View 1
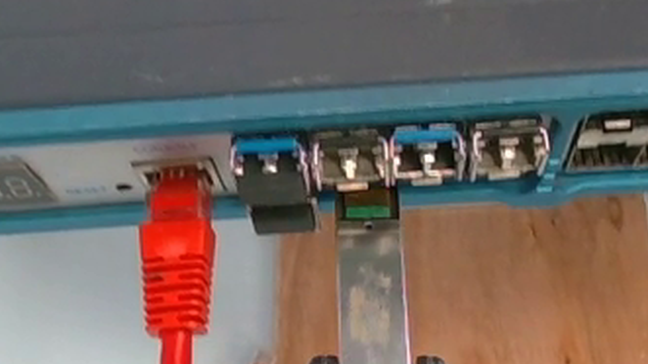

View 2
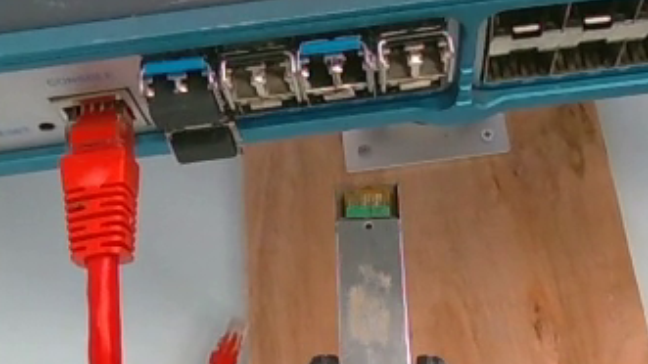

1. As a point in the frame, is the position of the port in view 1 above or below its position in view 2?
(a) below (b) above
a
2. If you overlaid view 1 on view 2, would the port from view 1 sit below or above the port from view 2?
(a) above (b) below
b
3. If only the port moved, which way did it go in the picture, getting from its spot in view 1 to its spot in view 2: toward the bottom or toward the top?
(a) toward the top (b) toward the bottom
a
